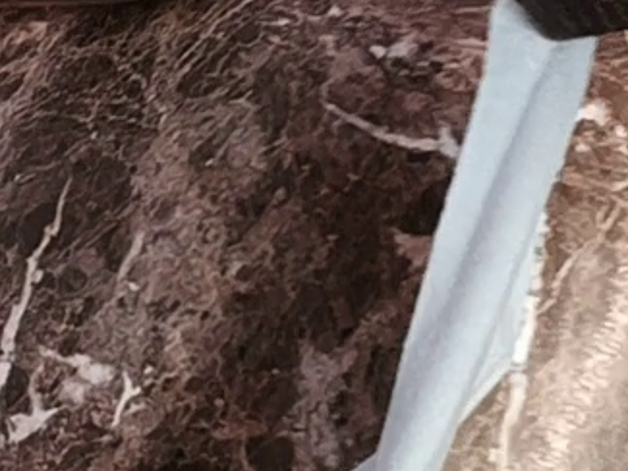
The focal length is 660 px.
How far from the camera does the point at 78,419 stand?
20.3 cm

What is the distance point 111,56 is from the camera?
24.5 centimetres

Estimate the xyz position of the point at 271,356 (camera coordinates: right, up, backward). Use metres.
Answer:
(-0.014, -0.039, -0.210)

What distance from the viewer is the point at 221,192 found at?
228mm

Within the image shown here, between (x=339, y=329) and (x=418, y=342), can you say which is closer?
(x=418, y=342)

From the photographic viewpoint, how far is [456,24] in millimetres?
250

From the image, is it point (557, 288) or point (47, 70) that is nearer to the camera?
point (557, 288)

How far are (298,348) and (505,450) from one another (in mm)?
75

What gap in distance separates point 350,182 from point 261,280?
4.6 cm

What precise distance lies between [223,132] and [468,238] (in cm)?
13.5

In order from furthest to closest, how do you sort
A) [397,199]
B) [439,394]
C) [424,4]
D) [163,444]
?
[424,4], [397,199], [163,444], [439,394]

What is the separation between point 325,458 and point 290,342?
39 millimetres

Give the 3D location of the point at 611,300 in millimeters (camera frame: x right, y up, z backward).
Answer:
(104, -23, -216)

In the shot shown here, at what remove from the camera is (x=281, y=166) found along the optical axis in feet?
0.757

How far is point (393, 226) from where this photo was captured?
0.224m

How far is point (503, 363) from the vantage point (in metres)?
0.209

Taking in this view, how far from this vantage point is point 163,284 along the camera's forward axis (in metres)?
0.218

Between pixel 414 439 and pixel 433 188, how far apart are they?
5.27 inches

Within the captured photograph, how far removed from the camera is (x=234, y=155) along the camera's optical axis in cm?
23.2

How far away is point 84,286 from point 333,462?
0.101 metres

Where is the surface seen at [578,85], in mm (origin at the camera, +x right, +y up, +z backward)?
(56, 32, -132)

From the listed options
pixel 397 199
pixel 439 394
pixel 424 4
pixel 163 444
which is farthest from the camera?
pixel 424 4

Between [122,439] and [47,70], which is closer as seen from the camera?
[122,439]
